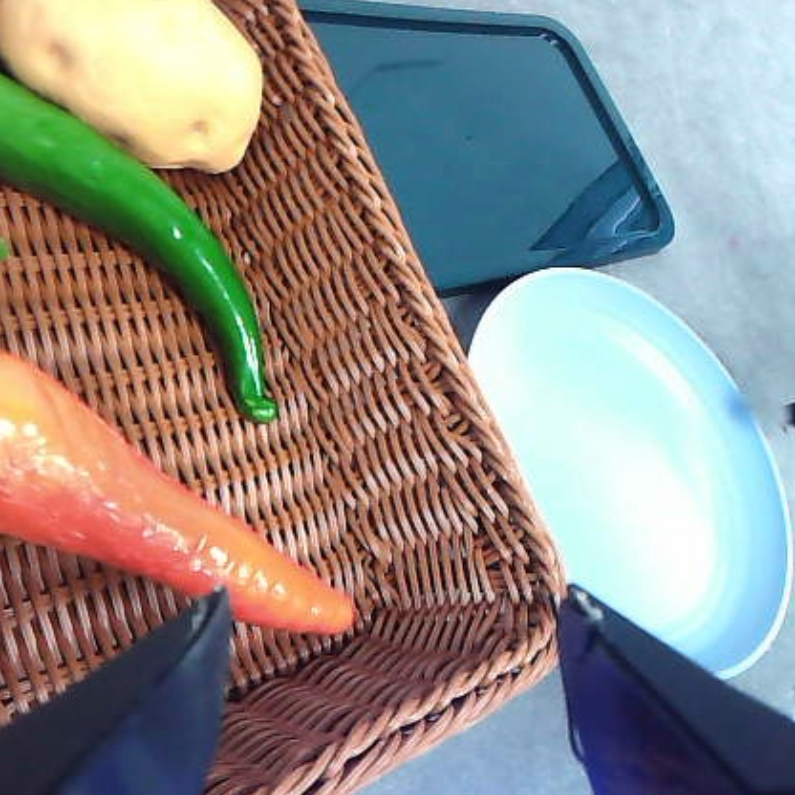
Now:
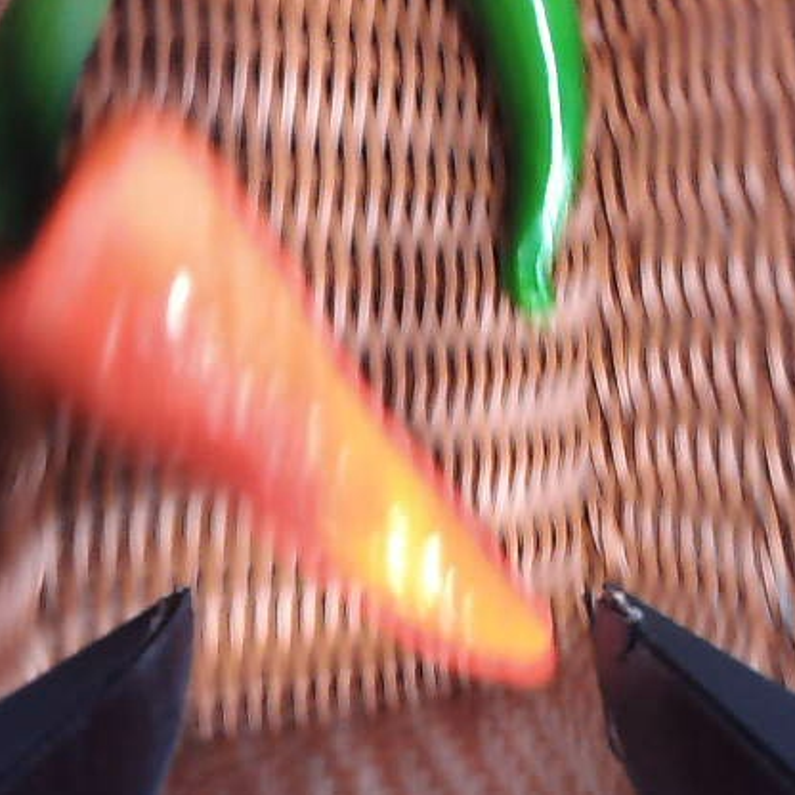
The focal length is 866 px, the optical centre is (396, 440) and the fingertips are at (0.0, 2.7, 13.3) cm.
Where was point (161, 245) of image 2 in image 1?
[31, 417]
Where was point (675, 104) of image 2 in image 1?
[304, 278]
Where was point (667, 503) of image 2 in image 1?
[399, 507]
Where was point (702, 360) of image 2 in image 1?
[379, 413]
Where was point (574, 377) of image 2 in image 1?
[311, 453]
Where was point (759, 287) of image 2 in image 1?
[391, 359]
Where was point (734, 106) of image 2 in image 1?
[335, 267]
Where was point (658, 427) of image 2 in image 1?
[373, 463]
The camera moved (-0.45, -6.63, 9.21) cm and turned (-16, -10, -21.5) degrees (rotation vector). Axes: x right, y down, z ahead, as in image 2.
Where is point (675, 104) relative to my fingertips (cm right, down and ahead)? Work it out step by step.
Same point in image 1: (304, 278)
Lens distortion: small
Corrected for the turn = (304, 278) rotated by (16, 10, 21.5) degrees = (573, 15)
Shift in x = 573 - 675 = -102 px
Pixels from centre = 573 - 396 = 177 px
Depth = (focal length * move right - pixels from centre * move ahead) / shift = (866 * (-0.45) - 177 * 9.21) / (-102) = (-389.7 - 1630.17) / (-102) = -2019.87 / (-102) = 19.8 cm
Right of the camera = (x - centre x) * depth / focal length = (675 - 396) * 19.8 / 866 = 6.4 cm
Down from the camera = (y - centre y) * depth / focal length = (104 - 440) * 19.8 / 866 = -7.7 cm
From the fingertips = (right, down, depth) - fingertips = (6.4, -7.7, 19.8) - (0.0, 2.7, 13.3) = (6.4, -10.4, 6.5) cm
Between the fingers? no
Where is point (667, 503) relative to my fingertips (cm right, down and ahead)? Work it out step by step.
Same point in image 1: (399, 507)
Lens distortion: small
Corrected for the turn = (399, 507) rotated by (16, 10, 21.5) degrees = (571, 292)
Shift in y = 292 - 503 = -211 px
Pixels from centre = 292 - 440 = -148 px
Depth = (focal length * move down - pixels from centre * move ahead) / shift = (866 * (-6.63) - (-148) * 9.21) / (-211) = (-5741.58 - (-1363.08)) / (-211) = -4378.5 / (-211) = 20.8 cm
Right of the camera = (x - centre x) * depth / focal length = (667 - 396) * 20.8 / 866 = 6.5 cm
Down from the camera = (y - centre y) * depth / focal length = (503 - 440) * 20.8 / 866 = 1.5 cm
From the fingertips = (right, down, depth) - fingertips = (6.5, 1.5, 20.8) - (0.0, 2.7, 13.3) = (6.5, -1.2, 7.5) cm
Between the fingers? no
